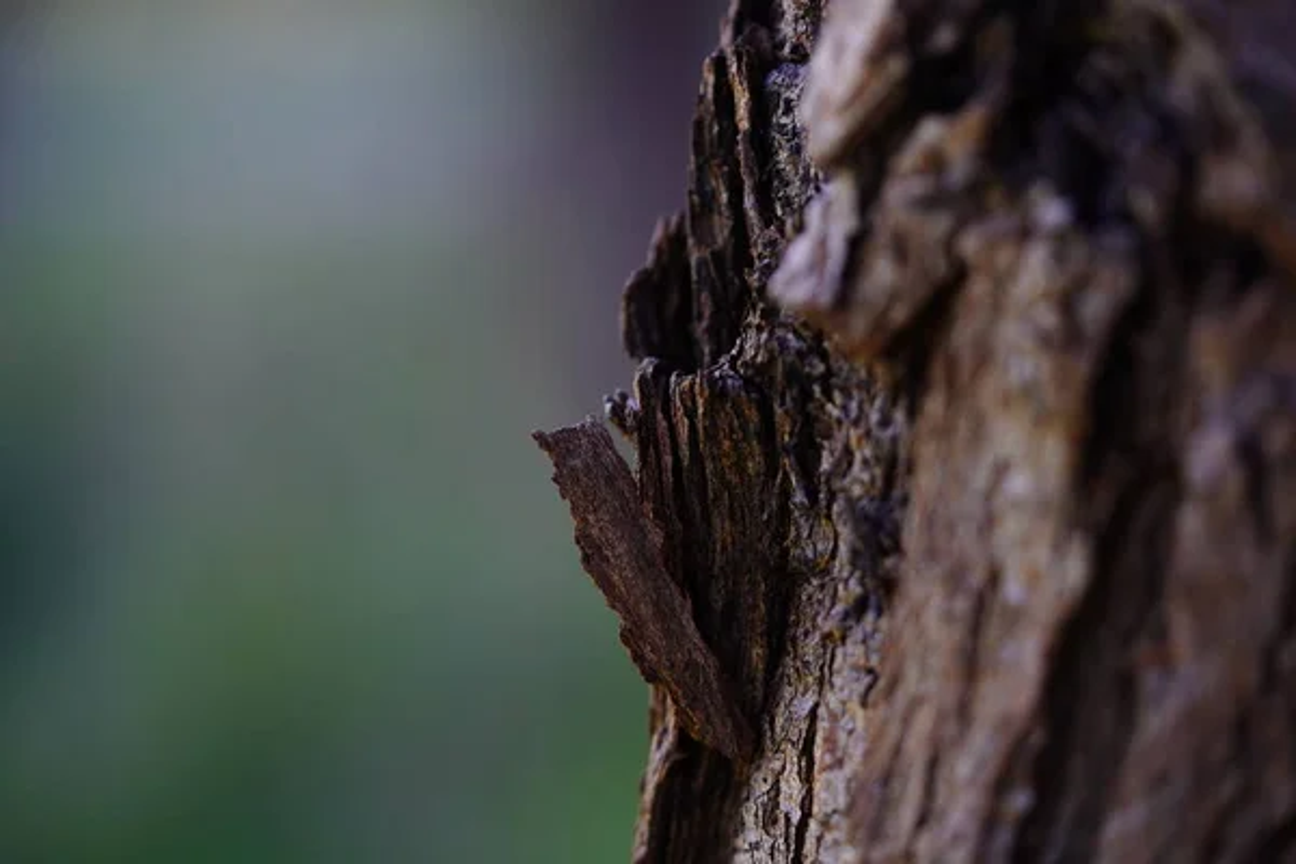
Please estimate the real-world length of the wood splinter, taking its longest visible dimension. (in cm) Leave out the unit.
4.2
